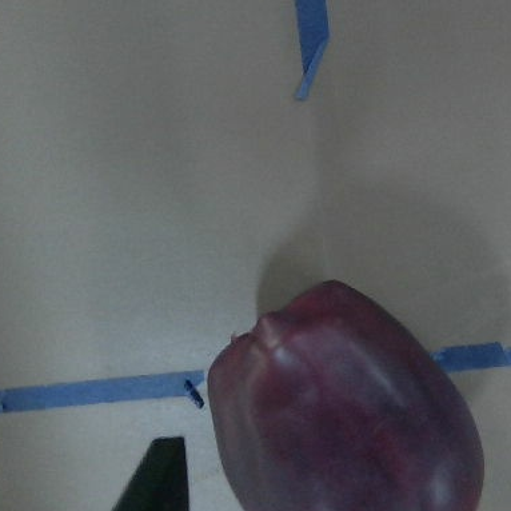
Camera distance of the dark maroon apple near [347, 438], in millimeters?

172 mm.

How far do I need to slide sideways to line up with the dark maroon apple near [347, 438], in millimeters?

Left by 6 mm.

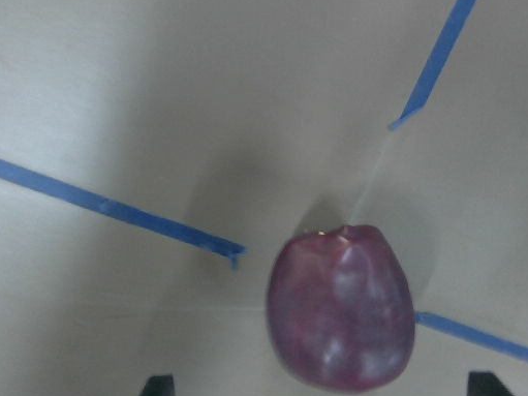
Camera distance of the dark maroon apple near [338, 303], in millimeters?

253 mm.

How far do I need to slide sideways to line up with the dark maroon apple near [338, 303], in millimeters?

Right by 17 mm.

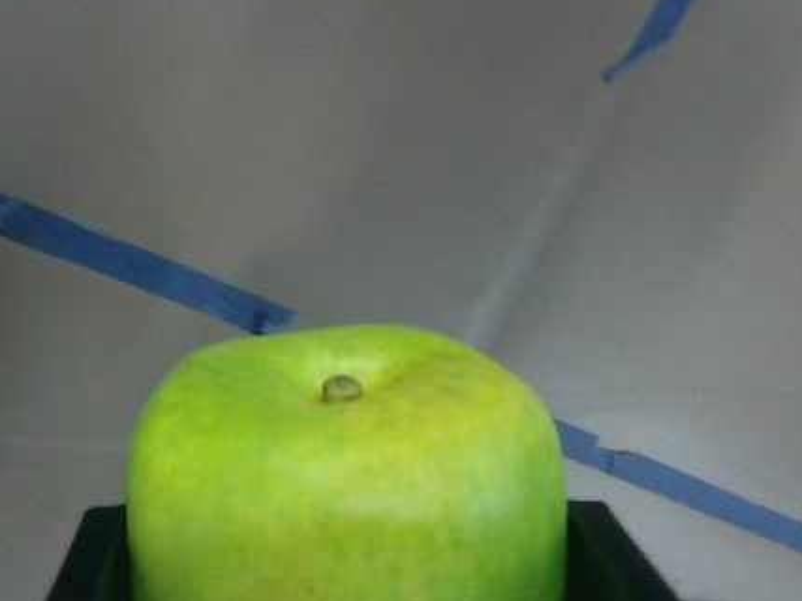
Camera distance of the apple near [346, 493], in millimeters?

133 mm.

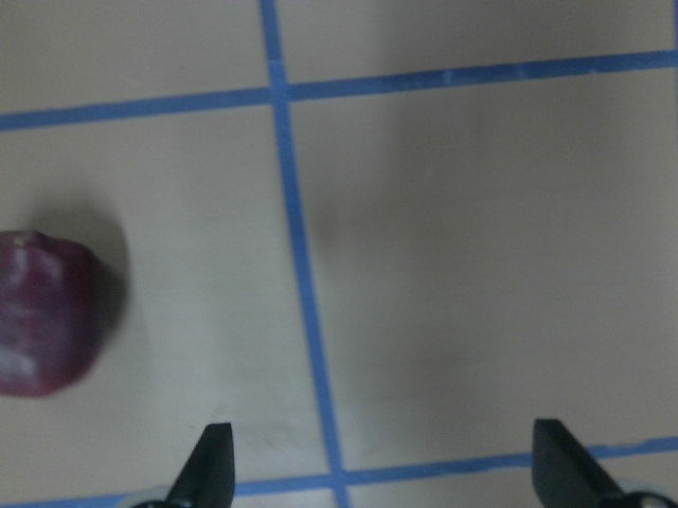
Camera distance of the dark maroon apple near [50, 341], in millimeters?

264 mm.

